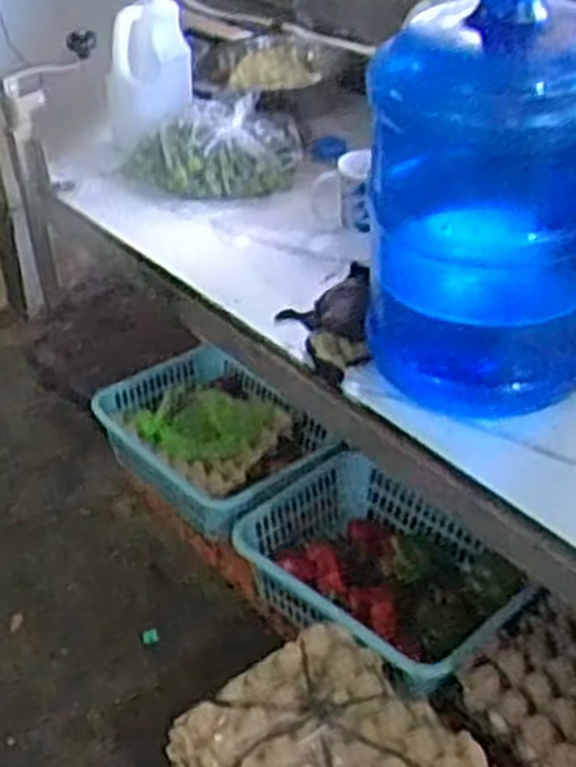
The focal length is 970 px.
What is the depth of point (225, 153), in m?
1.478
